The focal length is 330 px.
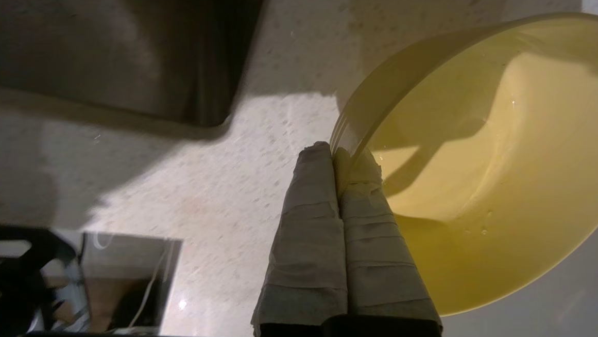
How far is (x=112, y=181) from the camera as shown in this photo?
206mm

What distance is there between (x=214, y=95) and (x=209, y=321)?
0.270m

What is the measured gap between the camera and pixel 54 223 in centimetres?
22.3

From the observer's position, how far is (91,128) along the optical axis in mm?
179

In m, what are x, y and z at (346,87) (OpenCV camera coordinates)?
(0.028, -0.047, 0.193)

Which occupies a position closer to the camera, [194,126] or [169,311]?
[194,126]

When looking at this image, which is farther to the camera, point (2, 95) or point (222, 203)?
point (222, 203)

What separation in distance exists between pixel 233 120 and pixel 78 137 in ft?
0.277

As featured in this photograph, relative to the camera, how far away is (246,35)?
170mm

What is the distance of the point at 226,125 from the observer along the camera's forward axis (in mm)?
195

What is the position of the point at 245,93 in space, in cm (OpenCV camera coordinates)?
(-3.0, -4.2, 18.4)

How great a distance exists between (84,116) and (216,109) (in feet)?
0.230

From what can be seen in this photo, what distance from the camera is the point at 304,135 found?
8.21 inches

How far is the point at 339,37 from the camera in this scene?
0.175 m

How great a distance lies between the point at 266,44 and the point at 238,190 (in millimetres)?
102

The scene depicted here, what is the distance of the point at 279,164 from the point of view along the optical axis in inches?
8.68

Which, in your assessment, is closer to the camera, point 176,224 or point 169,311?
point 176,224

